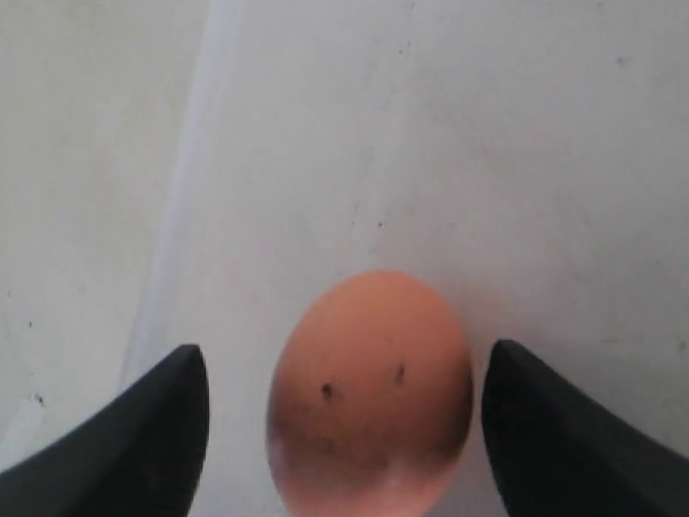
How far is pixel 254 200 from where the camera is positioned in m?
0.189

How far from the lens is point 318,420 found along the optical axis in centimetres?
10.1

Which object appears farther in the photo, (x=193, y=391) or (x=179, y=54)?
(x=179, y=54)

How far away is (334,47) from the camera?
0.561ft

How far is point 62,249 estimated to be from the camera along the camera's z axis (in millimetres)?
267

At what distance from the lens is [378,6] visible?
0.528 ft

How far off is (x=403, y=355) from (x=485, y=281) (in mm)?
44

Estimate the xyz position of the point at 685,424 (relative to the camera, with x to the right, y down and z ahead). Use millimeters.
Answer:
(65, 32, 110)

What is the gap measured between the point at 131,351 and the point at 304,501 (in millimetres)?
144

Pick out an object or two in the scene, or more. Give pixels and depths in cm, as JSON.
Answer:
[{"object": "egg", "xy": [369, 396], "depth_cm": 9.9}]

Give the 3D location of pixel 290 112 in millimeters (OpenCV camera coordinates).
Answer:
(-17, -47, 180)

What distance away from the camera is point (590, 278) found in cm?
12.2

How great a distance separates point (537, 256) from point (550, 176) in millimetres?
19

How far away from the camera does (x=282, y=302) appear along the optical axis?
0.178 meters

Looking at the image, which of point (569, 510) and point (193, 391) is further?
point (193, 391)

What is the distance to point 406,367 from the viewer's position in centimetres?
10.1

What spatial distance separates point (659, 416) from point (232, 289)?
0.425 ft

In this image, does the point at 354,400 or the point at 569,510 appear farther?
the point at 354,400
